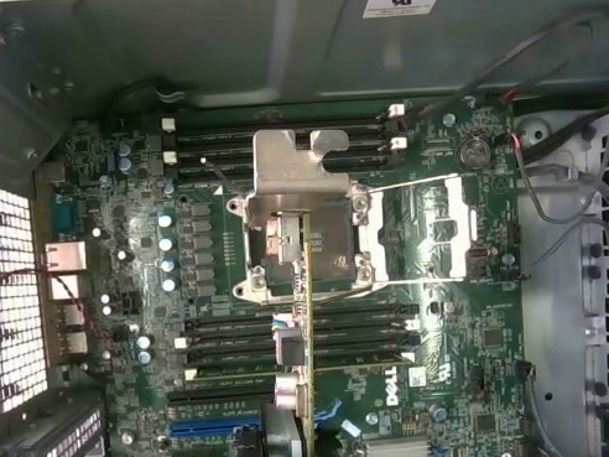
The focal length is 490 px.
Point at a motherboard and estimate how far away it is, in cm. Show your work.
Location: (187, 286)
Edge pixels: (59, 315), (520, 298)
Size in the image = sqrt((520 - 59)^2 + (315 - 298)^2) = 461 px
True size: about 30.3 cm
Depth = focal length * true size / size in the image = 490 * 30.3 / 461 = 32.2 cm
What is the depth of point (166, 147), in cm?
30.2
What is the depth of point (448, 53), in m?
0.261
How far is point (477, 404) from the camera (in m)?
0.330
